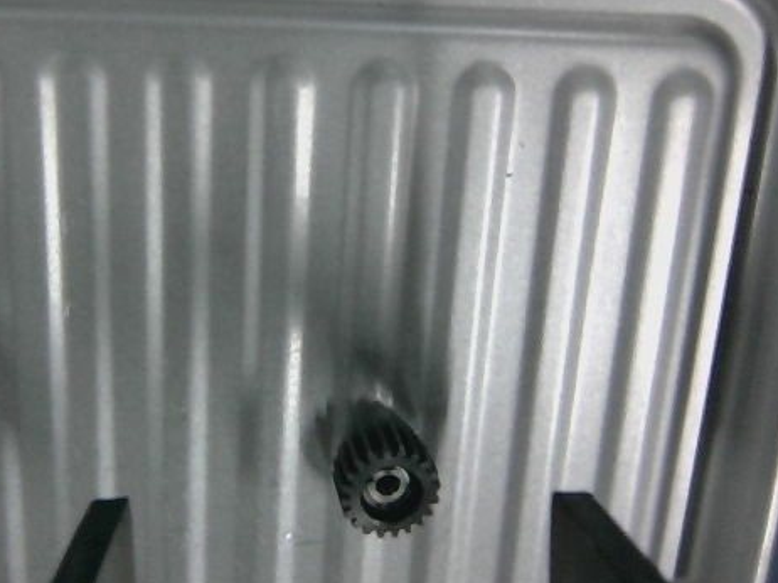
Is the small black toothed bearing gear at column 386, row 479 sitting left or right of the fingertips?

right

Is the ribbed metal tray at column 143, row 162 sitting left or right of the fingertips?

left

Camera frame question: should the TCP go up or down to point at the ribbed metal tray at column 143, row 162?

up

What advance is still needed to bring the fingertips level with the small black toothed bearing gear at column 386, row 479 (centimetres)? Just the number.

0.7

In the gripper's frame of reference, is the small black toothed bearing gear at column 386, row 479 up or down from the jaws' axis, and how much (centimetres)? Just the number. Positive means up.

0.6

